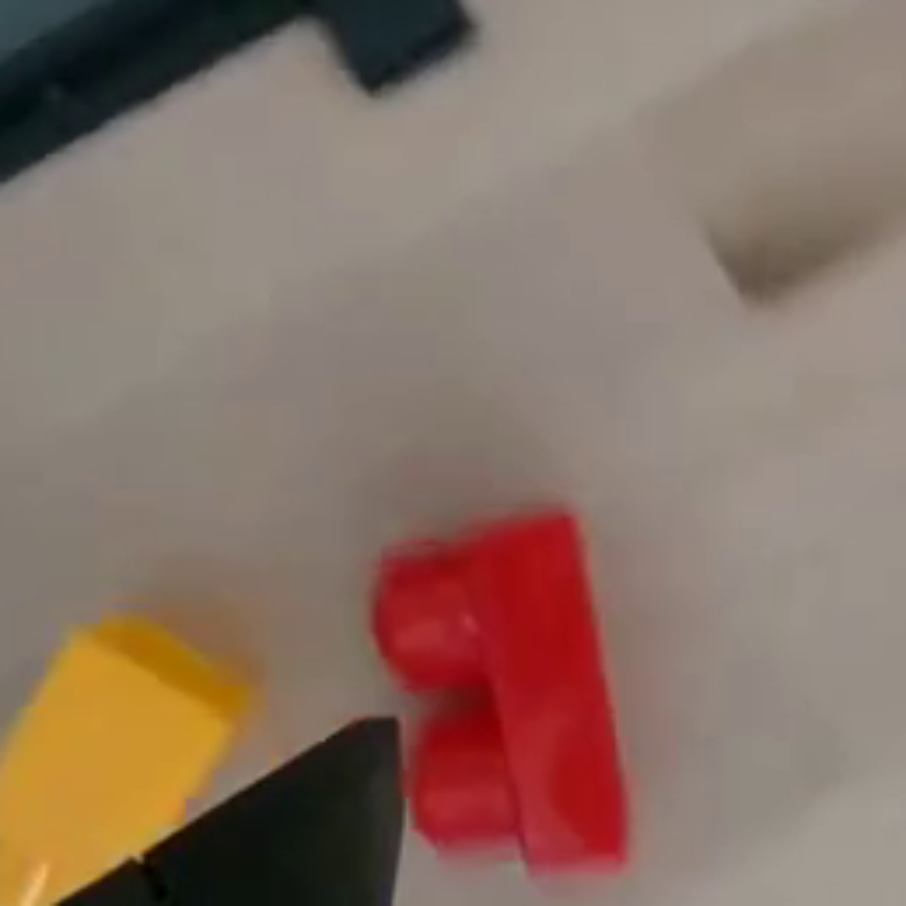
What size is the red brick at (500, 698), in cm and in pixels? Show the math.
Real size ≈ 6.0 cm
Opposite edges: (467, 532), (534, 869)
Size in the image = √((534 - 467)² + (869 - 532)²) = 344 px
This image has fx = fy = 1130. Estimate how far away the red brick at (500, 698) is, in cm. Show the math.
Distance from the camera = focal length · real size / size in the image = 1130 · 6.0 / 344 = 19.7 cm
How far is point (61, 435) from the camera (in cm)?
21.4
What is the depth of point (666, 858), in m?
0.228
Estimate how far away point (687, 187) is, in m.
0.224
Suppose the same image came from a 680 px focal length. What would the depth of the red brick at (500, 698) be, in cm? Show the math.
Distance from the camera = focal length · real size / size in the image = 680 · 6.0 / 344 = 11.9 cm
